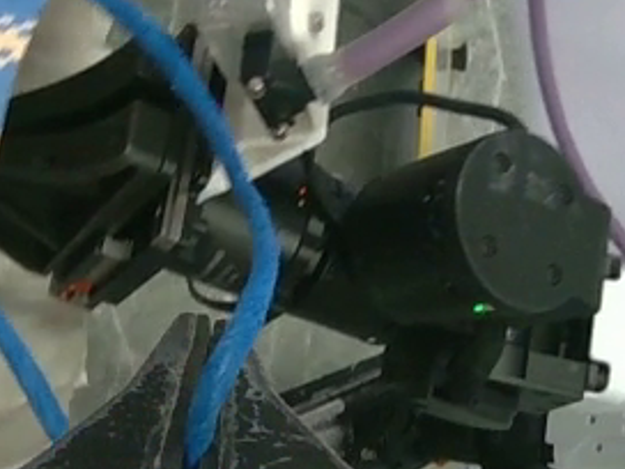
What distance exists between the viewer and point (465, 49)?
2.560 feet

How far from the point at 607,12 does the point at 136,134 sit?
730mm

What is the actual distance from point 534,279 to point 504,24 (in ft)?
2.189

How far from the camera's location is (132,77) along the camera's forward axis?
11.05 inches

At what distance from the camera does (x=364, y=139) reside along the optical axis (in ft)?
2.375

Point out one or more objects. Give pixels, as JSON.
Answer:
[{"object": "blue string handle", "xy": [258, 231]}]

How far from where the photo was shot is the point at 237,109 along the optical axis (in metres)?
0.264

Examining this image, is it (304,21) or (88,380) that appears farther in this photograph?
(88,380)

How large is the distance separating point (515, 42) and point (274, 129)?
705mm

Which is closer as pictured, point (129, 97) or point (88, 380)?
point (129, 97)

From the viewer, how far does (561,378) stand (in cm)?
35.5

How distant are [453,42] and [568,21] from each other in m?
0.160

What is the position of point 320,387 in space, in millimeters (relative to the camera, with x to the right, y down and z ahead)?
(5, 113, 671)

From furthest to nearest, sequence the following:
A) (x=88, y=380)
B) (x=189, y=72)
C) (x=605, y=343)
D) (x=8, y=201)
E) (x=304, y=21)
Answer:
1. (x=88, y=380)
2. (x=605, y=343)
3. (x=8, y=201)
4. (x=189, y=72)
5. (x=304, y=21)

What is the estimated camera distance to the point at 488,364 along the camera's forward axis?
13.74 inches

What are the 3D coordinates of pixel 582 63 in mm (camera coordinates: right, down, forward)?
(267, -171, 912)

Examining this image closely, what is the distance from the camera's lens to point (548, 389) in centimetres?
35.3

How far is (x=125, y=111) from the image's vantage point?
0.892ft
